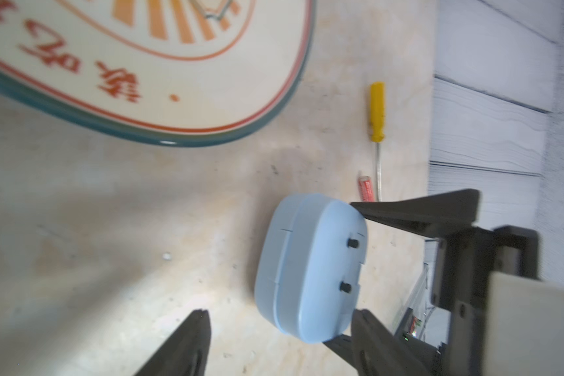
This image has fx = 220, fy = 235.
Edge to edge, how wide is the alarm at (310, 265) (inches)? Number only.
2.7
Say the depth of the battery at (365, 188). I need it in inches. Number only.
10.5
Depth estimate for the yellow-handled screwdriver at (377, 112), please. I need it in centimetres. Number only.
27.0
